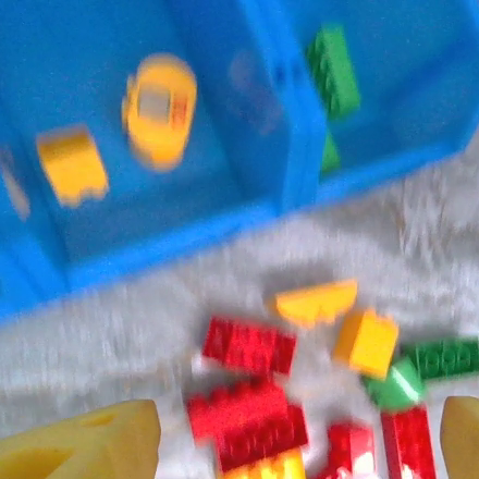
If the red lego at (404, 429) were slid straight up to the top edge of the photo, would it still be in the right half?
A) no
B) yes

B

Is the red lego at (404, 429)'s center x pixel coordinate less than the green brick at (327, 53)'s?
A) yes
B) no

B

Would a leftward sideways sweep of the gripper, in the camera's view, be the direction that could clip the yellow lego at (366, 343)?
A) no
B) yes

A

If the yellow lego at (366, 343) were removed, would the number of items to the left of the gripper, from the camera's view, go down?
A) yes
B) no

B

